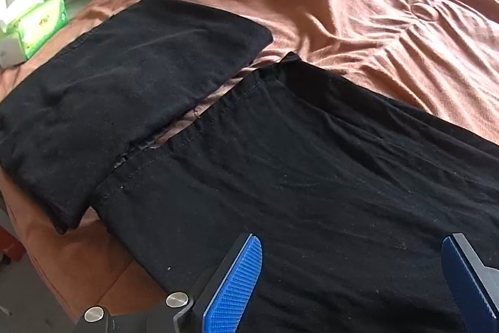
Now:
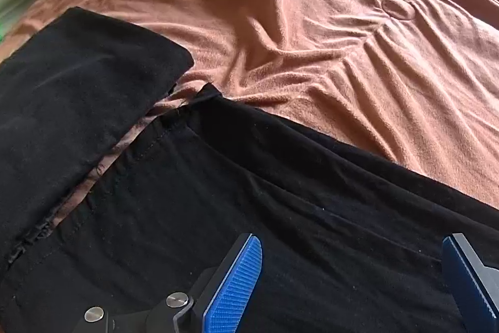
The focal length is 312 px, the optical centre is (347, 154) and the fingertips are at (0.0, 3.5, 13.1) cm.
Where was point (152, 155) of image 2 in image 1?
[252, 96]
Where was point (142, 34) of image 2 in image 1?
[228, 16]
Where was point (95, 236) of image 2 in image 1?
[203, 148]
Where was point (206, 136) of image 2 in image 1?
[291, 88]
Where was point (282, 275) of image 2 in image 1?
[356, 178]
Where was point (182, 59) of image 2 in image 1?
[266, 35]
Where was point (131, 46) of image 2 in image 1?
[220, 23]
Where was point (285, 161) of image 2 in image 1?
[353, 106]
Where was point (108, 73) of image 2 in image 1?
[203, 41]
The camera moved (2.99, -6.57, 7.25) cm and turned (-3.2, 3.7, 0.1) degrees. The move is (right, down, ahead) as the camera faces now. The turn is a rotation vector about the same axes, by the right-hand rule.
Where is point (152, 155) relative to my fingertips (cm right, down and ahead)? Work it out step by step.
Same point in image 1: (252, 96)
Lens distortion: noticeable, but triangulation still works here
Without the rotation = (252, 96) rotated by (3.2, -3.7, -0.1) degrees = (228, 76)
Parallax in y = 76 − 155 = -79 px
Pixels from centre = 76 − 154 = -78 px
Depth = (focal length × move down − pixels from centre × move ahead) / parallax = (312 × (-6.57) − (-78) × 7.25) / (-79) = (-2049.84 − (-565.5)) / (-79) = -1484.34 / (-79) = 18.8 cm
Right of the camera ≈ -13.7 cm
Down from the camera ≈ 0.1 cm
From the fingertips = (right, down, depth) − fingertips = (-13.7, 0.1, 18.8) − (0.0, 3.5, 13.1) = (-13.7, -3.4, 5.7) cm
Between the fingers? no
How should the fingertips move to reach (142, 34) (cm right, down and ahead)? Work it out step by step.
Same point in image 1: (228, 16)
Lens distortion: too large to triangulate
Depth by eye ≈ 22.1 cm
Right of the camera ≈ -18.5 cm
Down from the camera ≈ -10.8 cm
From the fingertips = (right, down, depth) − fingertips = (-18.5, -10.8, 22.1) − (0.0, 3.5, 13.1) = (-18.5, -14.3, 9.0) cm
Between the fingers? no
